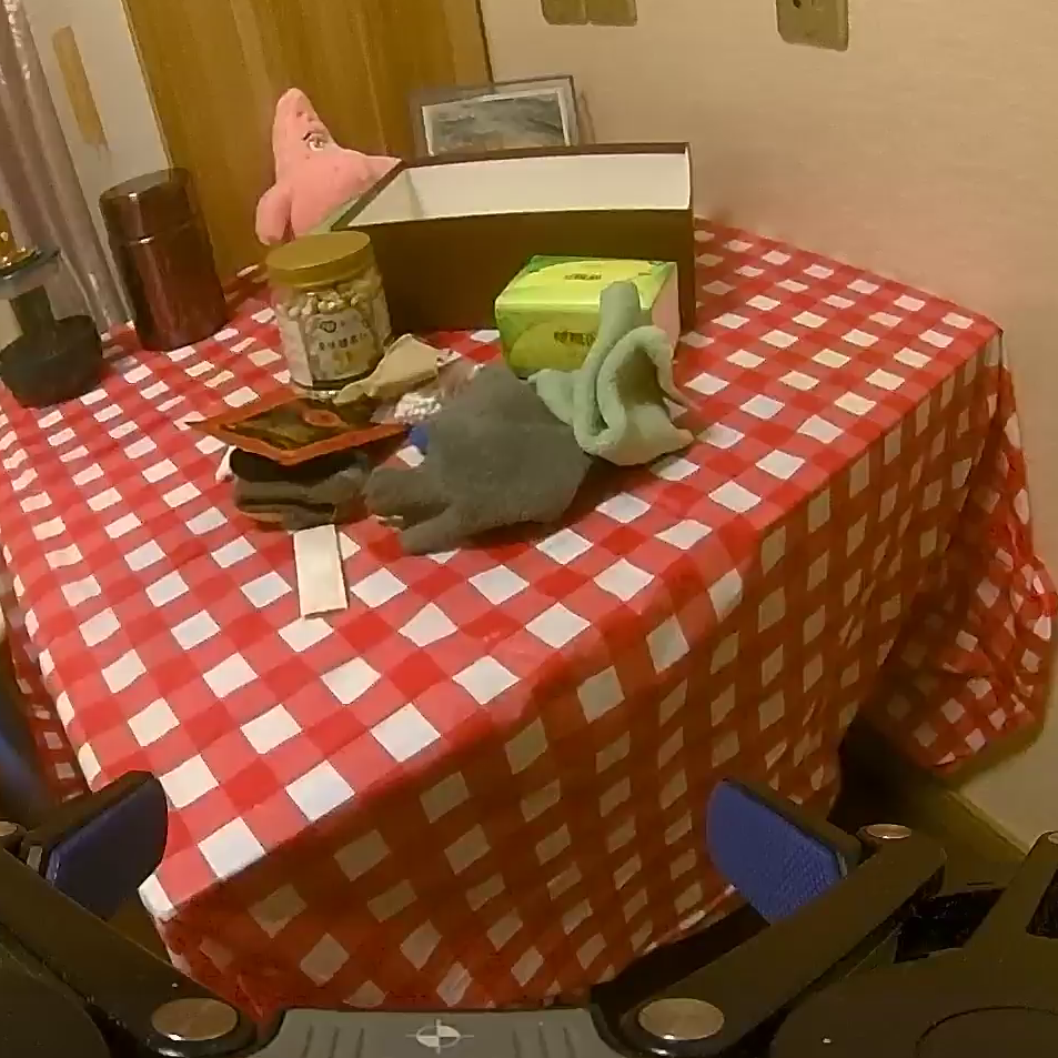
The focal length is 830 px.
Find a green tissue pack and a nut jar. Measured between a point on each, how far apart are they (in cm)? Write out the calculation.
Green tissue pack: pixel (546, 316), depth: about 63.6 cm
Nut jar: pixel (324, 282), depth: about 65.0 cm
Gap across the image: about 18.3 cm
Depth gap = 65.0 - 63.6 = 1.4 cm
Straight-line distance = sqrt(gap across the image^2 + depth gap^2) = sqrt(18.3^2 + 1.4^2) = 18.4 cm
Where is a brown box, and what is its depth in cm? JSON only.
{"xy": [453, 227], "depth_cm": 70.9}
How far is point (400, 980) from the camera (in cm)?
49.7
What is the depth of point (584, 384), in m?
0.53
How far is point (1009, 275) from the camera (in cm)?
61.7
